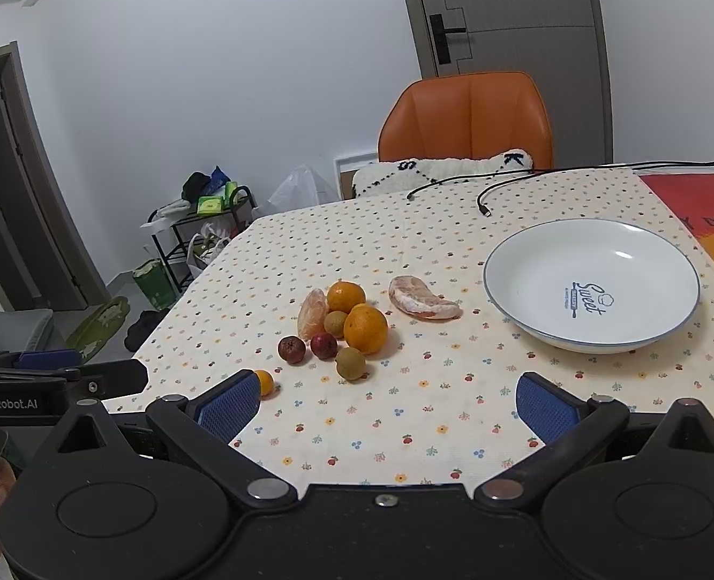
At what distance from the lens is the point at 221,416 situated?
0.10m

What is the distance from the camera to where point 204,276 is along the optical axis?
0.60m

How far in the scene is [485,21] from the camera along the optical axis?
1.38m

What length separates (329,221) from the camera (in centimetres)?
65.0

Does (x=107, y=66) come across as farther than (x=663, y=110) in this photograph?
Yes

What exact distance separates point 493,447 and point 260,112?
76.62 inches

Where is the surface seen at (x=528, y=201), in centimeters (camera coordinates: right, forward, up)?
(25.2, 54.3, 13.0)

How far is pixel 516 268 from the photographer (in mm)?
375

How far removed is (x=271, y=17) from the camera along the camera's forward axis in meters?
1.54

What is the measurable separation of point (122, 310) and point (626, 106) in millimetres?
3006

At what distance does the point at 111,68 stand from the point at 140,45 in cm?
26.0

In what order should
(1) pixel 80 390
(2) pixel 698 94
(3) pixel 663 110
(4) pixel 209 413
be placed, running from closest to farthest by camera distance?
(4) pixel 209 413
(1) pixel 80 390
(2) pixel 698 94
(3) pixel 663 110

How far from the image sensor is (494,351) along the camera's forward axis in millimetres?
320

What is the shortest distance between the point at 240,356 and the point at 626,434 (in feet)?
1.25

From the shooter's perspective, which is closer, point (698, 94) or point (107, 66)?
point (698, 94)

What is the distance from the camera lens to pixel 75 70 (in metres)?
1.77

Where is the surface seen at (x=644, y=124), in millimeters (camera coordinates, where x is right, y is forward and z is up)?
(1103, 1157, 641)

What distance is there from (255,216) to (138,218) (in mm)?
1060

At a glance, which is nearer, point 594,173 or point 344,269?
point 344,269

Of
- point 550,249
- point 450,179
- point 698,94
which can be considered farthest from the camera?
point 698,94

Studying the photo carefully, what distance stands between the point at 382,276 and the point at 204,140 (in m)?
1.89

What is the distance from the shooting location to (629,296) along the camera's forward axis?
31.2 centimetres

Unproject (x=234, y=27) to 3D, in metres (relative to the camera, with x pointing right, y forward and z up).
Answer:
(-0.624, 1.577, 1.265)
